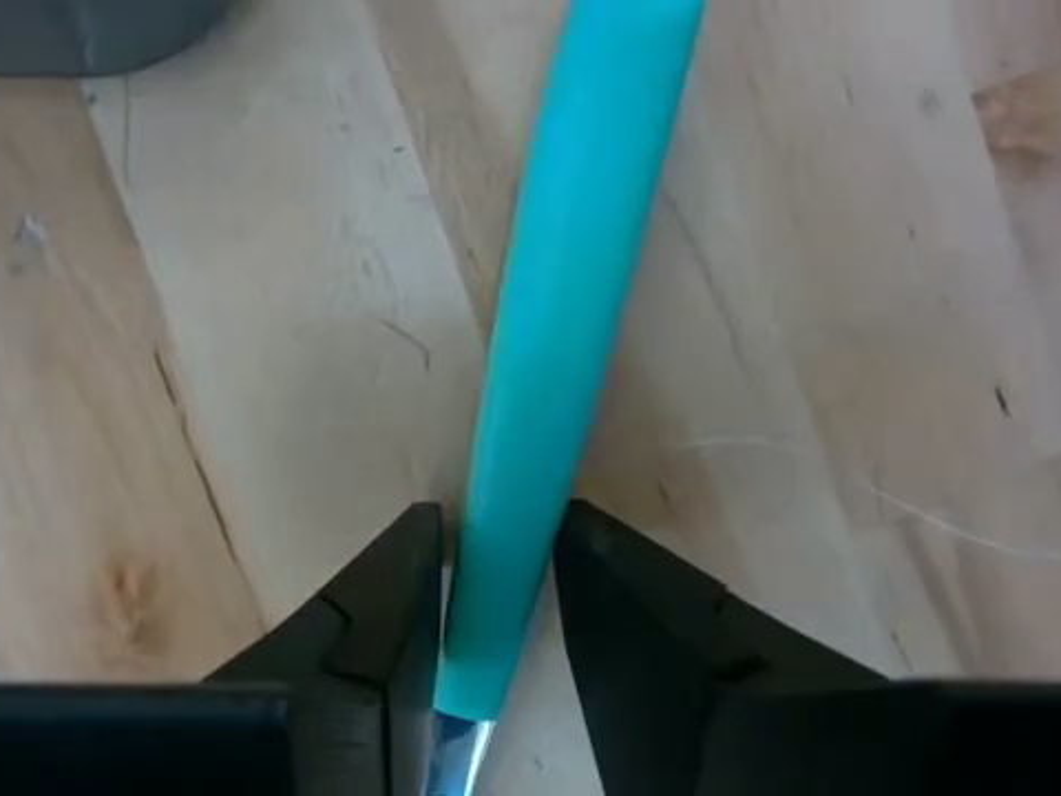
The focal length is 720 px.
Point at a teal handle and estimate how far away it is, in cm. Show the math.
Position in the image: (628, 36)
Edges: (493, 336), (606, 365)
Size in the image = √((606 - 493)² + (365 - 336)²) = 117 px
Real size ≈ 1.5 cm
Depth = focal length · real size / size in the image = 720 · 1.5 / 117 = 9.2 cm
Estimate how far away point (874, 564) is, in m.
0.113
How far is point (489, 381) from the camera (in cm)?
9.4
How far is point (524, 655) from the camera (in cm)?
10.8
